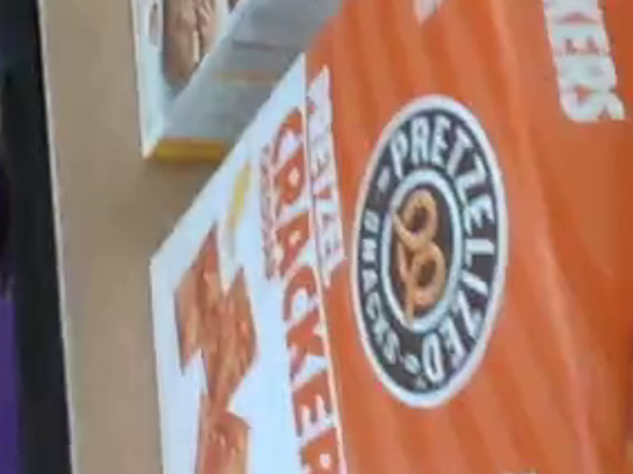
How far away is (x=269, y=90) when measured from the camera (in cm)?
39.4

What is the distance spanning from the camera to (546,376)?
210 millimetres

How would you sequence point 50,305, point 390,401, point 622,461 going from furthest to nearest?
point 50,305 > point 390,401 > point 622,461

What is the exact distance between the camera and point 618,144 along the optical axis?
0.223 meters

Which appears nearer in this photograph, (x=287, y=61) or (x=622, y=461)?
(x=622, y=461)

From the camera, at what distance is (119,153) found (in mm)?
432

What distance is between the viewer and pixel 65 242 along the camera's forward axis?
0.414 metres

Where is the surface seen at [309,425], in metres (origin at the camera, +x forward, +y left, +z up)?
(0.288, 0.001, -0.040)

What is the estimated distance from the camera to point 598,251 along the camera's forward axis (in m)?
0.213

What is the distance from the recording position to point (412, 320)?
249mm

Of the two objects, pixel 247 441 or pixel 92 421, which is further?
pixel 92 421

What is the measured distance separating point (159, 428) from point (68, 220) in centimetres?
7.2

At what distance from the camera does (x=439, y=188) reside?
0.796 ft

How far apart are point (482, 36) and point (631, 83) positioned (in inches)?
1.02

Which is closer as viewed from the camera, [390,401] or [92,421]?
[390,401]

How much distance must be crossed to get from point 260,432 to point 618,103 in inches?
5.02

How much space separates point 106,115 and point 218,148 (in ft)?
0.131

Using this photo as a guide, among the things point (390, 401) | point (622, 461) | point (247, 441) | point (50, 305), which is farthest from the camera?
point (50, 305)

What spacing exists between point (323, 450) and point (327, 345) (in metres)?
0.022

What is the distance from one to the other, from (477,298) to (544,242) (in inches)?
0.78

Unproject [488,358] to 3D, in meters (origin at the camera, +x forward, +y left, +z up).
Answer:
(0.224, -0.028, -0.020)

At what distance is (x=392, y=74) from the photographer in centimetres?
26.4

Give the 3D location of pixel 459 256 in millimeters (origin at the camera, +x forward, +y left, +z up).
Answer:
(235, -25, -3)
